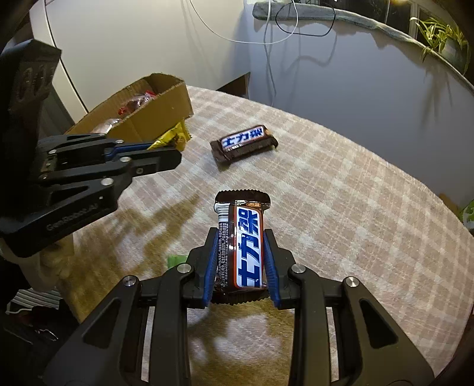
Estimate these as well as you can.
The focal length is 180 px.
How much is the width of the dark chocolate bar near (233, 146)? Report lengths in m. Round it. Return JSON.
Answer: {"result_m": 0.03}
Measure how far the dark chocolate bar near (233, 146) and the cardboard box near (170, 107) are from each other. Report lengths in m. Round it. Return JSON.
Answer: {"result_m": 0.13}
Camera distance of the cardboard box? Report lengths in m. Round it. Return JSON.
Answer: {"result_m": 0.24}
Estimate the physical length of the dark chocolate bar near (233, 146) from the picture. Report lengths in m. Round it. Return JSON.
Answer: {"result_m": 0.07}
